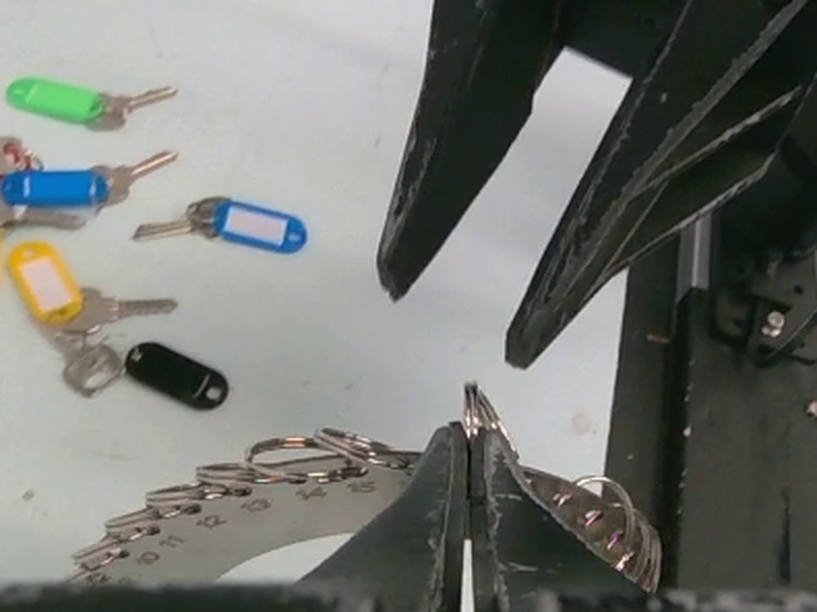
An instruction says 'move ___ from the blue-tagged key at (247, 224) to reach the blue key at (48, 189)' in the camera's view. Which word would make it wrong, right or left?
right
If the image were flipped left-to-right, on which side of the blue key at (48, 189) would the blue-tagged key at (247, 224) be, left or right?
left
Would a gripper nudging the black oval-tagged key at (154, 364) straight to the image's closest side edge push it left or right?
left
To centre the black oval-tagged key at (154, 364) in a zoomed-in view, which direction should the image itself be dragged, right or left?
right
